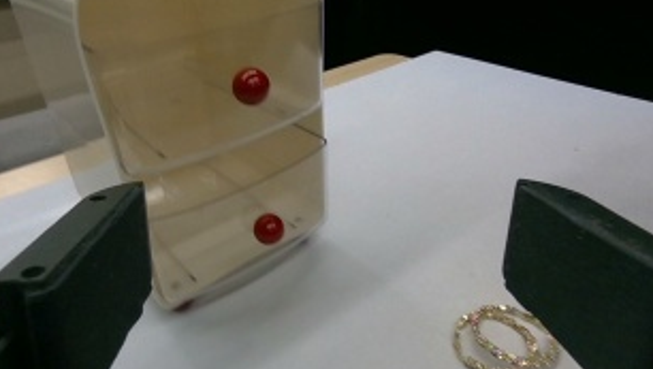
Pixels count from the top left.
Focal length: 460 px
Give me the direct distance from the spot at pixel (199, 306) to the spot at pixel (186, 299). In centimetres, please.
roughly 2.7 centimetres
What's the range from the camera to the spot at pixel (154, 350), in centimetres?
roughly 24.9 centimetres
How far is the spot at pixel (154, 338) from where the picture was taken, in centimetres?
roughly 25.7 centimetres
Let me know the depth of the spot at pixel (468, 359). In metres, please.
roughly 0.247 metres
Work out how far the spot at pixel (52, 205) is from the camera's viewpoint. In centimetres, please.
roughly 37.2 centimetres
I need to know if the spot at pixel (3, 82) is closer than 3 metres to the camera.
yes
